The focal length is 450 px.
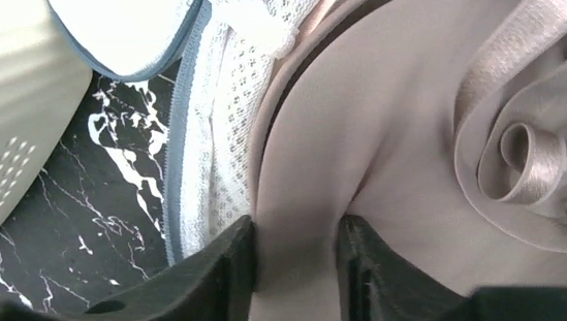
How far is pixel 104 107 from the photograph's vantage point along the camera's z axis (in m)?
0.26

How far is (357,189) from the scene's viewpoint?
0.449ft

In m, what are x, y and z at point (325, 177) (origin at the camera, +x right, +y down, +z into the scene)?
(0.013, 0.005, 0.132)

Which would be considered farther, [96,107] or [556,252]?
[96,107]

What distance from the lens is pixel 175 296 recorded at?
3.13 inches

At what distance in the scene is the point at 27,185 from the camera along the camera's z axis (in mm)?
285

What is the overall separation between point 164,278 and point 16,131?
6.13 inches

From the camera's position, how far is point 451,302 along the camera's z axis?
7.2 cm

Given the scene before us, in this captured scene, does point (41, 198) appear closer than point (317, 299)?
No

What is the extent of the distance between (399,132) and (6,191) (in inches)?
9.01

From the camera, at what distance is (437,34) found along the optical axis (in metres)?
0.12

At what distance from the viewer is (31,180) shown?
0.28 meters

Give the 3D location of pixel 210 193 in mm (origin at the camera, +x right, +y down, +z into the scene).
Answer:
(-21, 10, 134)

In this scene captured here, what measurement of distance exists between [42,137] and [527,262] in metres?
0.24

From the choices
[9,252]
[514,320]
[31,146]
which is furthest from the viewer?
[9,252]

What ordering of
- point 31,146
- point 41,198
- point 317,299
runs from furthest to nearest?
point 41,198
point 31,146
point 317,299

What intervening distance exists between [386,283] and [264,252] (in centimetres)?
5.8

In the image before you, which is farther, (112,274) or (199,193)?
(112,274)

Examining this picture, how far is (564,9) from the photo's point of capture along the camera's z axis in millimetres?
111

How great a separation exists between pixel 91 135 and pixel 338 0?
8.03 inches

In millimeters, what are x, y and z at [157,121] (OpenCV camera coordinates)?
(-70, -22, 258)

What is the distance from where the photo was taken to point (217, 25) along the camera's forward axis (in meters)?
0.12
